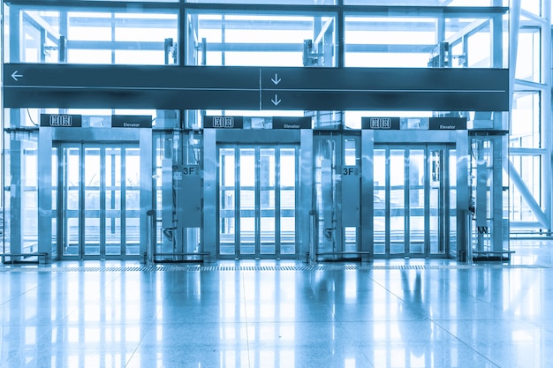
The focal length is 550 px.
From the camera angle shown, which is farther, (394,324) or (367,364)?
(394,324)

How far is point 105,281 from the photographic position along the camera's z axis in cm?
748

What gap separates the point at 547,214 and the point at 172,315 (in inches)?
478

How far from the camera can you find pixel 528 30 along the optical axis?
1451 cm

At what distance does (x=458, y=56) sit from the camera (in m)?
9.75

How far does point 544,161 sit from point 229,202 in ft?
29.5

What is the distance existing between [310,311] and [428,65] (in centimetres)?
591

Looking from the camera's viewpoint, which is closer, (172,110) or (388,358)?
(388,358)

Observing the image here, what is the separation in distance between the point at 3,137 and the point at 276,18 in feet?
16.8

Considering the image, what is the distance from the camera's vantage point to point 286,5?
962 centimetres

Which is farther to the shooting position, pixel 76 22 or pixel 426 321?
pixel 76 22

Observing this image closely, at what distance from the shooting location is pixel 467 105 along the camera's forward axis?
9.36 meters

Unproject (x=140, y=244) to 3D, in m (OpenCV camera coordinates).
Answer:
(-2.37, 1.05, 9.60)

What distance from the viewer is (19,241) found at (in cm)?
939

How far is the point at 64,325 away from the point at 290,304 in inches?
90.6

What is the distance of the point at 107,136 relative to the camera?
387 inches

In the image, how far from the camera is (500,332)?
4.80m

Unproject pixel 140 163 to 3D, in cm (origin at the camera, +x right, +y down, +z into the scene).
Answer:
(-237, -36, 960)

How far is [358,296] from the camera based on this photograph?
641 cm

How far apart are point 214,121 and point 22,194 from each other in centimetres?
352

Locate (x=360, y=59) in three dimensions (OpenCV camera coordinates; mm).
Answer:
(1488, -2196, 9672)

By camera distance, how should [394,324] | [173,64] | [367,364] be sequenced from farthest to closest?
[173,64], [394,324], [367,364]

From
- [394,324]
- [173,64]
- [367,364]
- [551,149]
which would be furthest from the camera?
[551,149]
